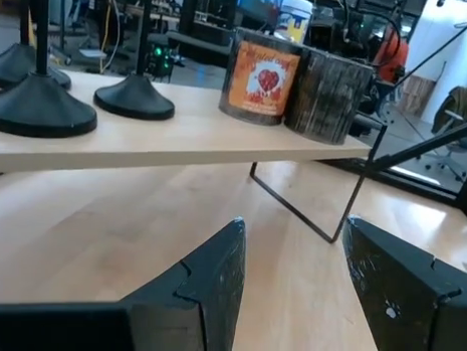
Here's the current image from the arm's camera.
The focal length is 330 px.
- Say whether the black candle stick holder @ (x=31, y=110) is left of the gripper. True or false?
- True.
- tcp to the black candle stick holder @ (x=31, y=110) along the approach axis, how far
I need it in metres.
- Around 0.09 m.
- need the TCP aimed at the black candle stick holder @ (x=31, y=110), camera frame up or down?
- Up.
